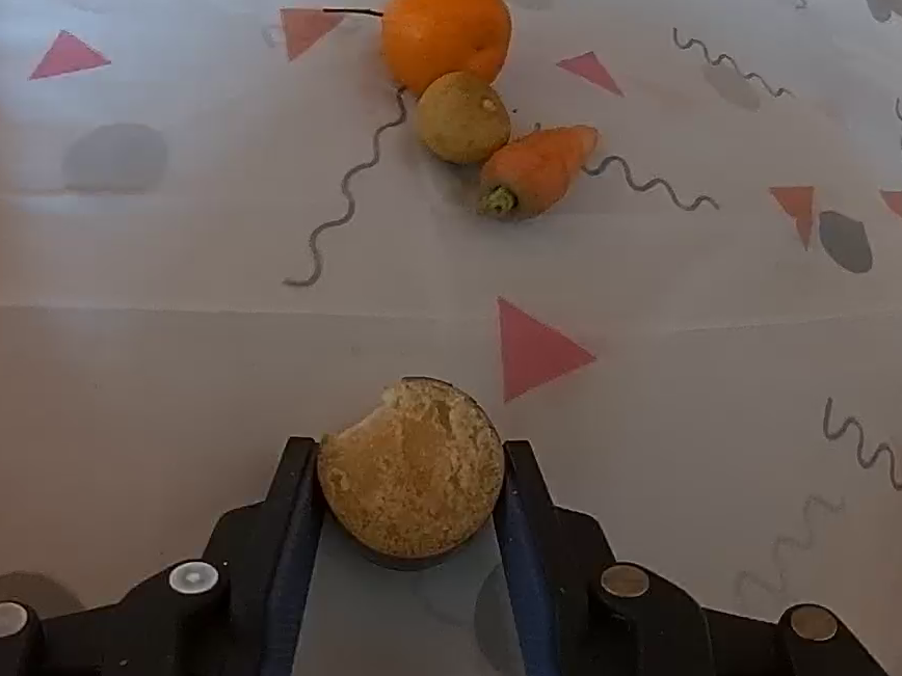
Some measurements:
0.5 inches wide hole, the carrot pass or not No.
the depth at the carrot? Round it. 6 inches, roughly.
